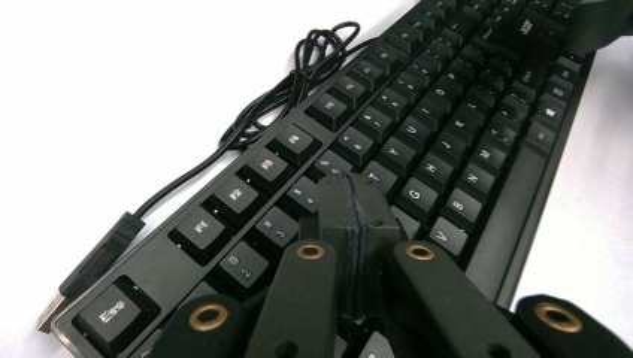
Q: Which of the black keyboard located at x=417, y=140 and the spot at x=463, y=94 is the camera farther from?
A: The spot at x=463, y=94
Q: Which of the USB plug located at x=57, y=309 and the spot at x=454, y=145 is the camera farther from?
A: The spot at x=454, y=145
Q: Which of the spot at x=121, y=309 and the spot at x=588, y=311 is the camera farther from?
A: The spot at x=588, y=311
Q: Which of the spot at x=57, y=126 and the spot at x=148, y=79 is the camera farther from?
A: The spot at x=148, y=79
Q: How far back from the lens is the spot at x=453, y=239? I need it in cm.
A: About 13.6 cm
Q: Determine the distance from the spot at x=454, y=145 to the black keyboard located at x=417, y=140. I need it in cm.
A: About 2.0 cm
